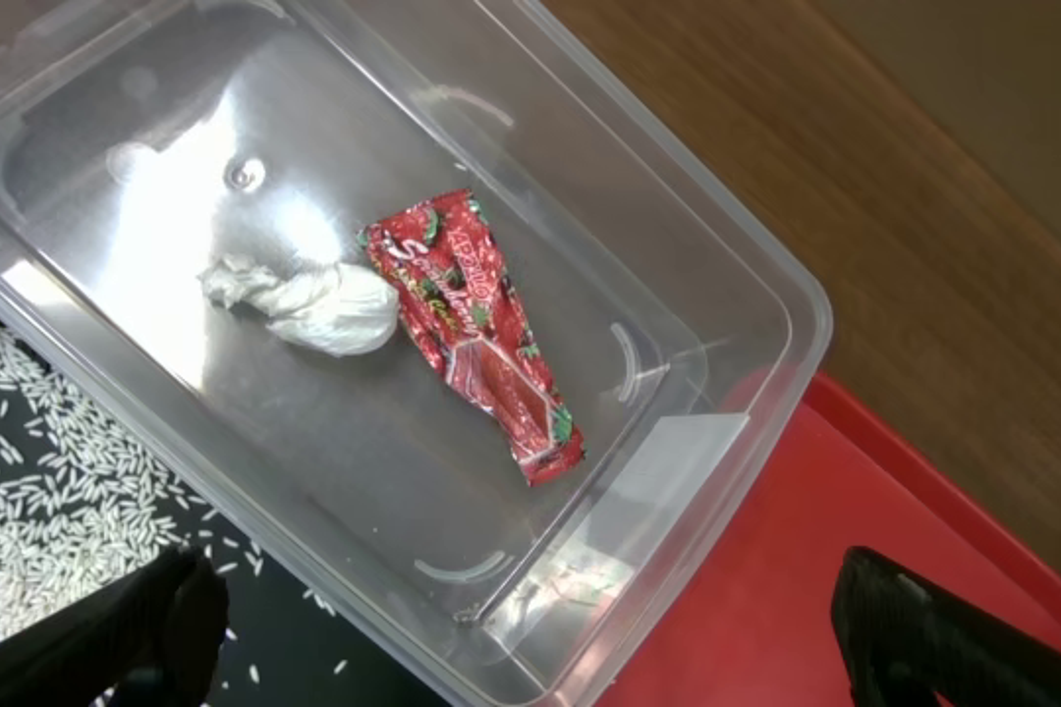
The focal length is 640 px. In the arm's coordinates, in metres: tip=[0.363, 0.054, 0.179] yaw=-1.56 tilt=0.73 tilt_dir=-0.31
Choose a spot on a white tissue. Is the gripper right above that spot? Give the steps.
White tissue: at (329, 307)
Where the gripper would land: (406, 531)
Error right in the picture ≈ -0.037 m
Error up in the picture ≈ 0.085 m
Picture right, in the arm's axes = (cos(yaw), sin(yaw)) = (cos(-1.56), sin(-1.56)) = (0.011, -1.000)
Picture up, in the arm's axes = (-sin(yaw), cos(yaw)) = (1.000, 0.011)
Move = error right × picture right + error up × picture up = -0.037 × (0.011, -1.000) + 0.085 × (1.000, 0.011) = (0.085, 0.038) m
Target = tip + move = (0.363, 0.054) + (0.085, 0.038) = (0.448, 0.092) m
Distance to move = √(0.085² + 0.038²) = 0.093 m
Lined up (within 0.02 m)? 0.093 ≥ 0.02, so no
